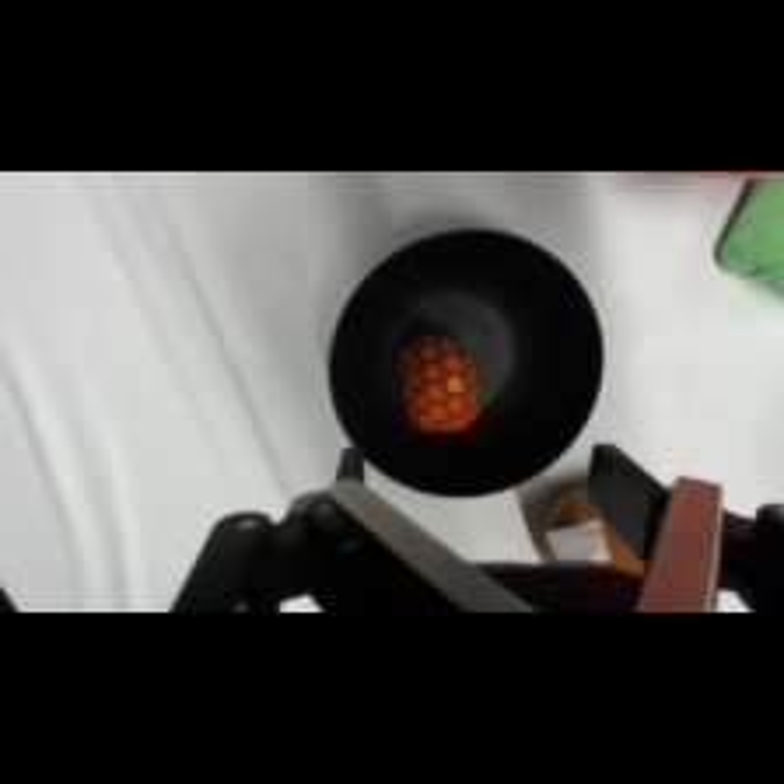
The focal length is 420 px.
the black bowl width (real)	17.6 centimetres
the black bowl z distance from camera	31.2 centimetres
